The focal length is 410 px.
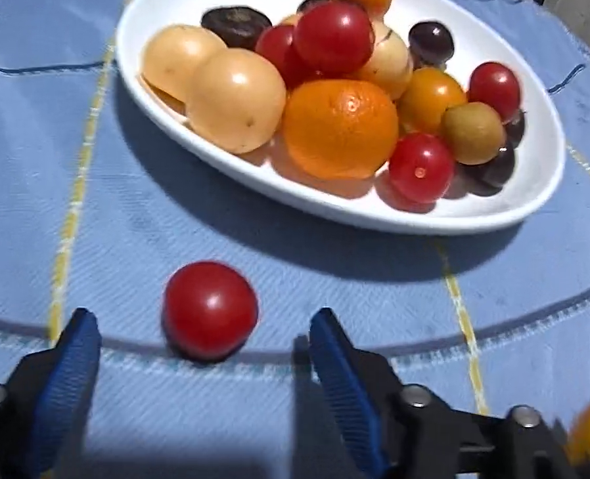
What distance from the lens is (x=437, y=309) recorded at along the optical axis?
0.156m

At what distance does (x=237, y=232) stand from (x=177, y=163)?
44 mm

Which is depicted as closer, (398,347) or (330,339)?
(330,339)

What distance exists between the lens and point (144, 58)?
15.2cm

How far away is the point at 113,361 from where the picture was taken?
0.121 meters

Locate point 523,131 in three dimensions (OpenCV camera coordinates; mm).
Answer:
(129, -55, 192)

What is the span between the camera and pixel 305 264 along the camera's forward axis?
15.5 cm

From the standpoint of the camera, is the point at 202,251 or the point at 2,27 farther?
the point at 2,27

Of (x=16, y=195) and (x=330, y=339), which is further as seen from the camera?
(x=16, y=195)

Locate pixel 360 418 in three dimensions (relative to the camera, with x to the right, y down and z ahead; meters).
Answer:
(0.015, 0.038, 0.080)

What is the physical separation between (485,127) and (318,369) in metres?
0.116

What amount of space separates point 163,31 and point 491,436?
0.186m

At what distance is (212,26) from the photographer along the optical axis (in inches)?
7.41

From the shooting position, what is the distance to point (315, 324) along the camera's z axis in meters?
0.116

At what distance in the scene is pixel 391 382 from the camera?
0.087 metres

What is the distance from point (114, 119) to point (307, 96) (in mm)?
100

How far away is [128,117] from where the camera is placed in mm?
180
